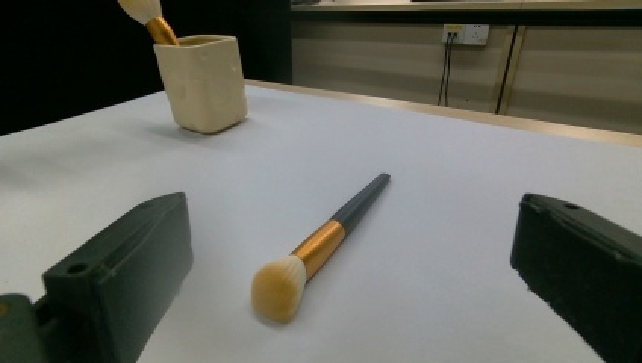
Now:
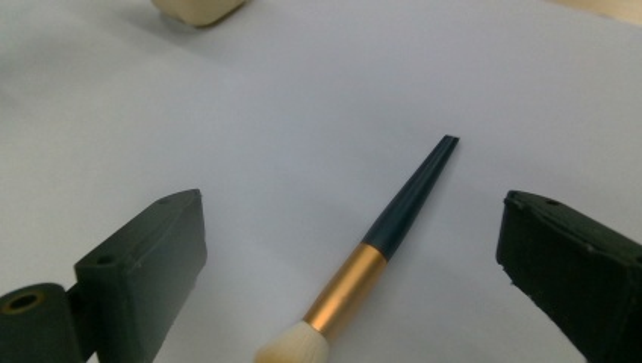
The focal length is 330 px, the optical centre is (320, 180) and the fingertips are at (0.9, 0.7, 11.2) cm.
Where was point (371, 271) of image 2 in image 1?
[336, 234]
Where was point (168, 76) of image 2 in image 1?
[184, 158]
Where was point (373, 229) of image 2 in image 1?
[336, 213]
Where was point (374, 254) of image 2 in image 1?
[338, 226]
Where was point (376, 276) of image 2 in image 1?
[340, 239]
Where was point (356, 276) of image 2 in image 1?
[326, 234]
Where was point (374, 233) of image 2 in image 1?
[337, 215]
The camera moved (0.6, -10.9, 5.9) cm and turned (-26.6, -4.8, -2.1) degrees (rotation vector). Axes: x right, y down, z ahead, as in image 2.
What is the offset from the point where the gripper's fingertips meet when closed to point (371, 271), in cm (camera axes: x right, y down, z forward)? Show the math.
In image 1: (336, 234)
Lens distortion: small
With the camera's turn undone = (336, 234) rotated by (26.6, 4.8, 2.1) degrees = (366, 78)
Shift in y = 78 − 271 = -193 px
Pixels from centre = 78 − 180 = -102 px
Depth = (focal length × move down − pixels from centre × move ahead) ÷ shift = (330 × (-10.9) − (-102) × 5.9) ÷ (-193) = (-3597 − (-601.8)) ÷ (-193) = -2995.2 ÷ (-193) = 15.5 cm
Right of the camera = (x − centre x) × depth ÷ focal length = (371 − 320) × 15.5 ÷ 330 = 2.4 cm
Down from the camera = (y − centre y) × depth ÷ focal length = (271 − 180) × 15.5 ÷ 330 = 4.3 cm
Offset = (right, down, depth) − fingertips = (2.4, 4.3, 15.5) − (0.9, 0.7, 11.2) = (1.5, 3.6, 4.3) cm
Between the fingers? no
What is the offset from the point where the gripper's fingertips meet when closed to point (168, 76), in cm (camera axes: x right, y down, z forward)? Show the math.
In image 1: (184, 158)
Lens distortion: small
With the camera's turn undone = (184, 158) rotated by (26.6, 4.8, 2.1) degrees = (201, -15)
Shift in y = -15 − 76 = -91 px
Pixels from centre = -15 − 180 = -195 px
Depth = (focal length × move down − pixels from centre × move ahead) ÷ shift = (330 × (-10.9) − (-195) × 5.9) ÷ (-91) = (-3597 − (-1150.5)) ÷ (-91) = -2446.5 ÷ (-91) = 26.9 cm
Right of the camera = (x − centre x) × depth ÷ focal length = (168 − 320) × 26.9 ÷ 330 = -12.4 cm
Down from the camera = (y − centre y) × depth ÷ focal length = (76 − 180) × 26.9 ÷ 330 = -8.5 cm
Offset = (right, down, depth) − fingertips = (-12.4, -8.5, 26.9) − (0.9, 0.7, 11.2) = (-13.3, -9.2, 15.7) cm
Between the fingers? no
